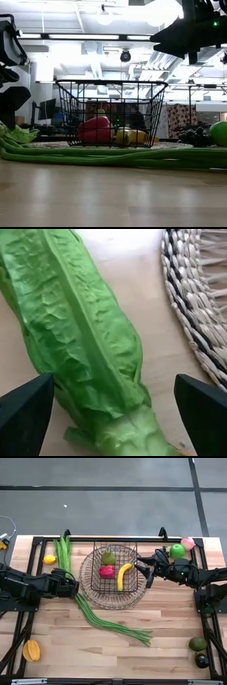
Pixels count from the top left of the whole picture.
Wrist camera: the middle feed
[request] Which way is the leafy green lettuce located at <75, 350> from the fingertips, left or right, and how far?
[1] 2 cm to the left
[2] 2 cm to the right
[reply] [1]
